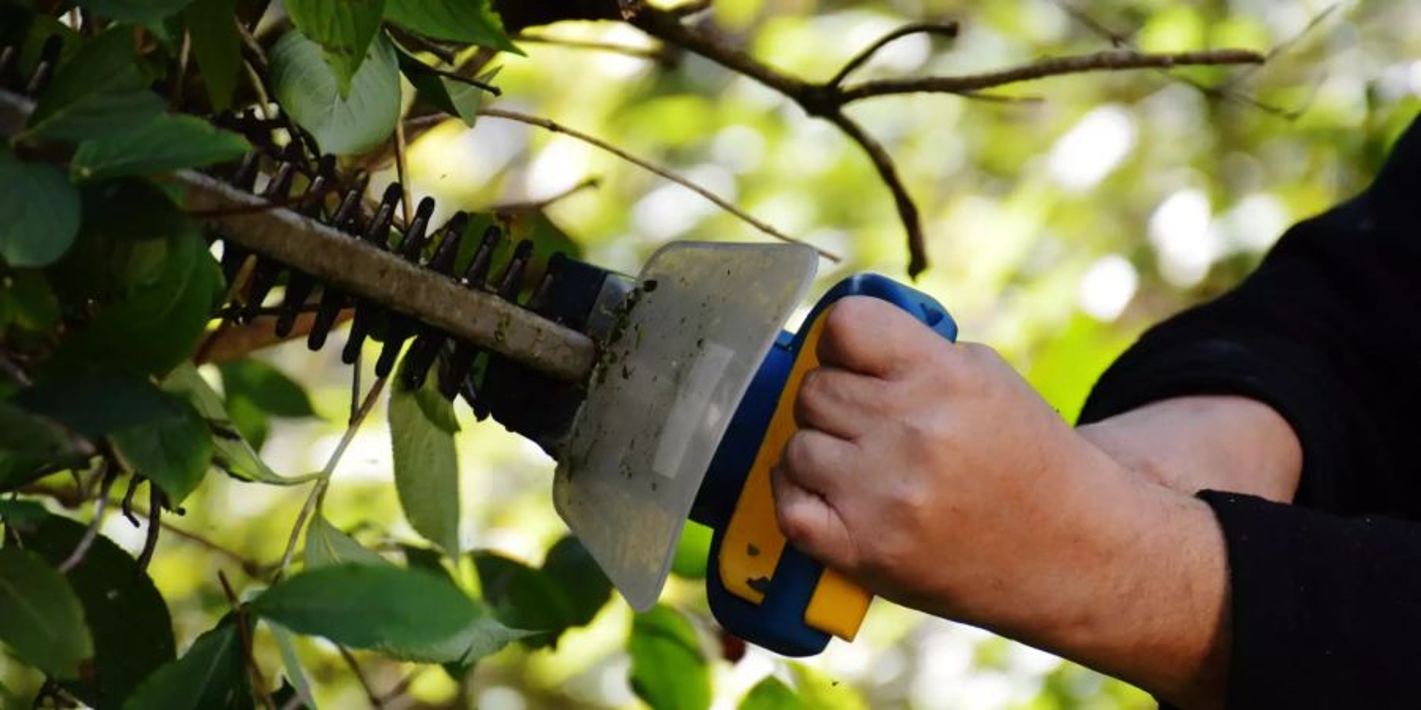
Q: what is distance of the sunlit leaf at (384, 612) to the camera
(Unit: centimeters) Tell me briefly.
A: Somewhere near 79.0 centimeters.
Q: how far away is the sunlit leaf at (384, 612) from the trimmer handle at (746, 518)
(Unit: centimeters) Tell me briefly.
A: Just about 27.1 centimeters.
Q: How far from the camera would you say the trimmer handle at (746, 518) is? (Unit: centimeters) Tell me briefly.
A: It's 103.6 centimeters away.
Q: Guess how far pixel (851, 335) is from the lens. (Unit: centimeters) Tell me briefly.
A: It's about 99.6 centimeters away.
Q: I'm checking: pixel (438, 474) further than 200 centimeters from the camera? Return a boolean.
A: false
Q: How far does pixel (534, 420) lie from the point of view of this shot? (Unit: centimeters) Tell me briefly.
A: It's roughly 104.3 centimeters from the lens.
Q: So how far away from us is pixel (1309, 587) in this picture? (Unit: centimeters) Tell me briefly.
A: Roughly 107.8 centimeters.
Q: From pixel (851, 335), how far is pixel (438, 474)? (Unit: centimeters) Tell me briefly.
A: Straight line: 18.2 centimeters.
